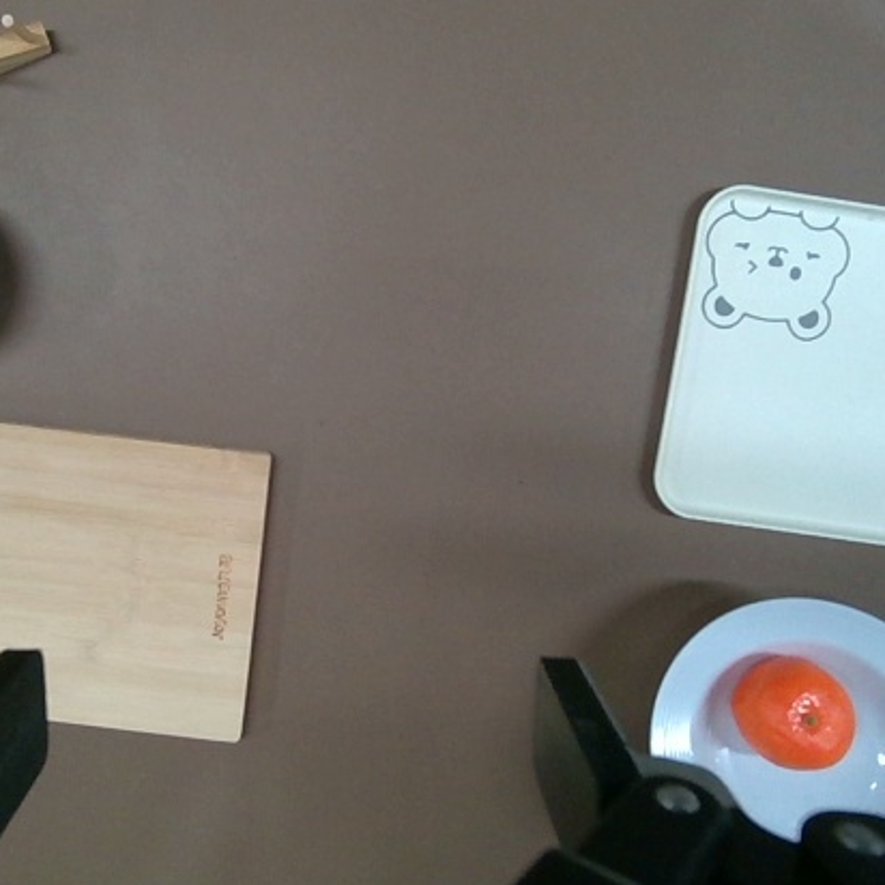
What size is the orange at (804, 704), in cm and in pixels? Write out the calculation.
True size ≈ 8.1 cm
Opposite edges: (758, 751), (832, 677)
Size in pixels = √((832 - 758)² + (751 - 677)²) = 105 px
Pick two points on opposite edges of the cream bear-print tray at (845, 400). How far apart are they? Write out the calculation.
True size ≈ 26.8 cm
Opposite edges: (836, 538), (882, 206)
Size in pixels = √((882 - 836)² + (538 - 206)²) = 335 px
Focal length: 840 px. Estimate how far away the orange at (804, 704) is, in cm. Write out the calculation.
Distance = focal length × true size / size in pixels = 840 × 8.1 / 105 = 64.8 cm
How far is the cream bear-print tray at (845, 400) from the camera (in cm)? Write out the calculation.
Distance = focal length × true size / size in pixels = 840 × 26.8 / 335 = 67.2 cm
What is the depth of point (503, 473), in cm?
67.0
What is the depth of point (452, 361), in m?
0.663
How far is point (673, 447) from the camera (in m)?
0.665
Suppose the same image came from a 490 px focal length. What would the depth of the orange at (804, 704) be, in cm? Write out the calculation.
Distance = focal length × true size / size in pixels = 490 × 8.1 / 105 = 37.8 cm
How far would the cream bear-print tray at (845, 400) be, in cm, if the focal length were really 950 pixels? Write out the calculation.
Distance = focal length × true size / size in pixels = 950 × 26.8 / 335 = 76.0 cm
